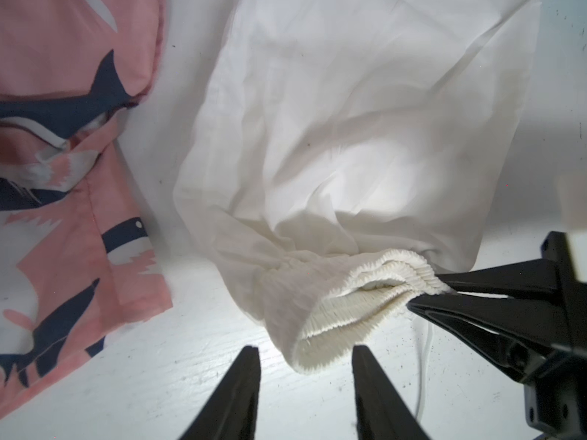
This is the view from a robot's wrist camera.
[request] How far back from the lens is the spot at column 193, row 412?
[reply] 176 mm.
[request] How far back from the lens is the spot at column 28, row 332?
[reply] 147 mm.
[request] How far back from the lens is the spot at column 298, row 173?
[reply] 192 mm.
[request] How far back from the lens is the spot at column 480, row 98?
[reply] 253 mm.
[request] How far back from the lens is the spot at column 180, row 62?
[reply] 172 mm.
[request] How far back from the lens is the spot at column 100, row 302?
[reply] 138 mm.
